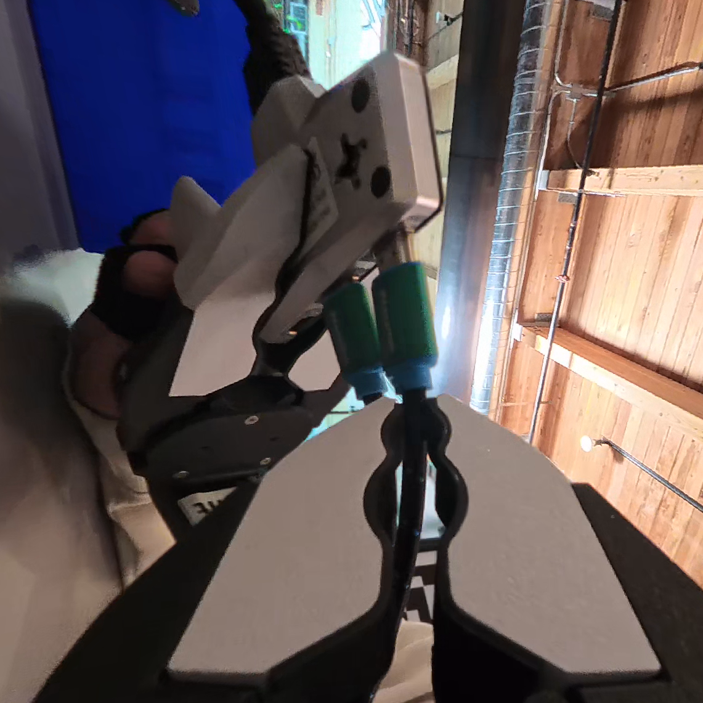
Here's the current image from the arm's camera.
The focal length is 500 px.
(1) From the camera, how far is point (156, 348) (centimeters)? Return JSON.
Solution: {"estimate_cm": 17.0}
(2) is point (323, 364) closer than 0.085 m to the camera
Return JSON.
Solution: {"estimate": false}
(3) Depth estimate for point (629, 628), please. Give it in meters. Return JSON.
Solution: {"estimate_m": 0.057}
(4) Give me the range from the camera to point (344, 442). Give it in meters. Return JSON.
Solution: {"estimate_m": 0.106}
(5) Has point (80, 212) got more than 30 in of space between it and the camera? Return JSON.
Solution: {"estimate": false}
